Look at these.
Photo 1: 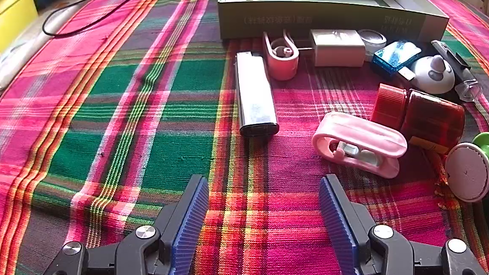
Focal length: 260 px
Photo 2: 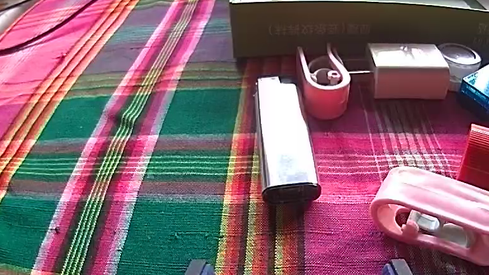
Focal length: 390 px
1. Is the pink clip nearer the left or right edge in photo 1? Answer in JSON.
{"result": "right"}
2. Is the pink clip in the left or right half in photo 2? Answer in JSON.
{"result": "right"}
